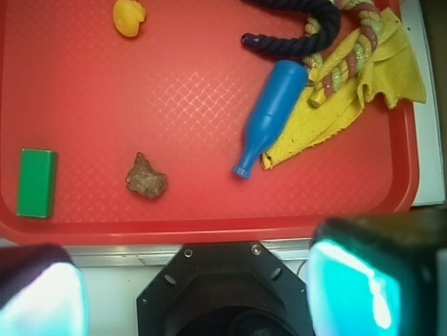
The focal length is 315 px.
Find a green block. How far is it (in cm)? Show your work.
Pixel: (36, 182)
Endpoints: (34, 217), (39, 149)
Apparent size = √((39 − 34)² + (217 − 149)²) = 68 px
True size ≈ 6.1 cm
Depth = focal length × true size / apparent size = 315 × 6.1 / 68 = 28.3 cm
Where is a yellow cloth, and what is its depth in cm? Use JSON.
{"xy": [357, 91], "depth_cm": 29.2}
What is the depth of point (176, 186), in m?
0.29
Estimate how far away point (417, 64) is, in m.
0.31
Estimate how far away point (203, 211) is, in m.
0.29
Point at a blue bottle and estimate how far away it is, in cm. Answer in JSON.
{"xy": [269, 116], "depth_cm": 27.8}
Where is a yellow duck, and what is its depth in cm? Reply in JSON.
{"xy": [128, 17], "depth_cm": 28.1}
